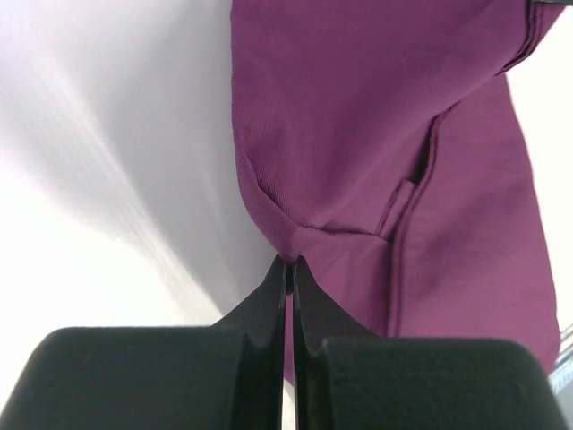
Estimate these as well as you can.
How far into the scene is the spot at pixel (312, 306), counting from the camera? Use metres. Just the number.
0.093

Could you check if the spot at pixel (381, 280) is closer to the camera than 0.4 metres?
yes

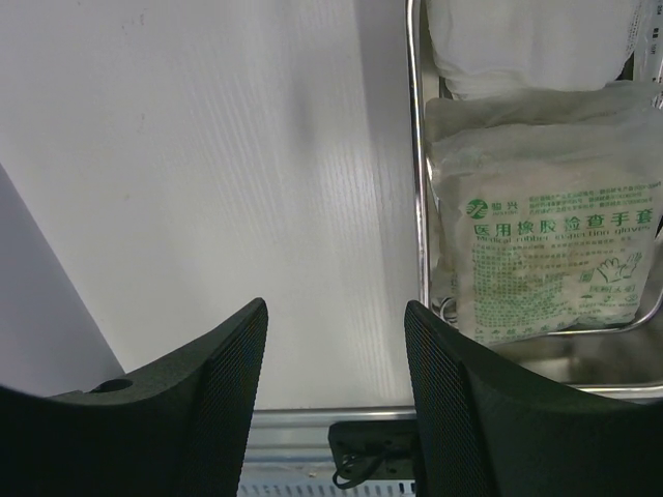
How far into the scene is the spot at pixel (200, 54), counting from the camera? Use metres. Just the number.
0.201

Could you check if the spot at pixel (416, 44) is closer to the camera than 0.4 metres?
yes

